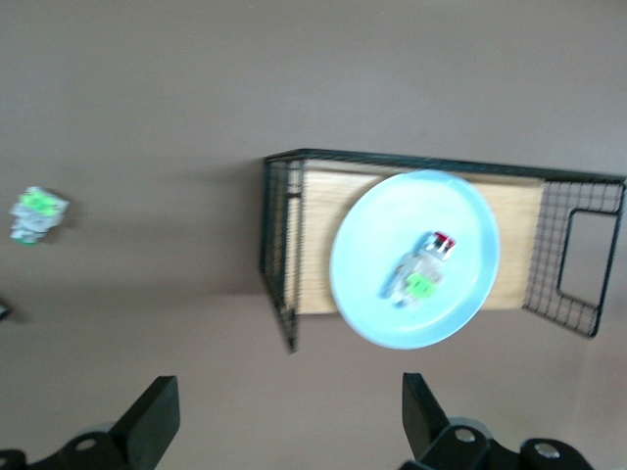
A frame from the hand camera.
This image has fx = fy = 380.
the wooden board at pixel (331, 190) along-axis offset from the jaw tips (centimetres): 20.9
the plate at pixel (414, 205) target offset from fingertips (centimetres; count right and up and forward as positive): [10.9, 7.7, 22.7]
lateral correction for the wooden board (centimetres; count right as positive): 2.4
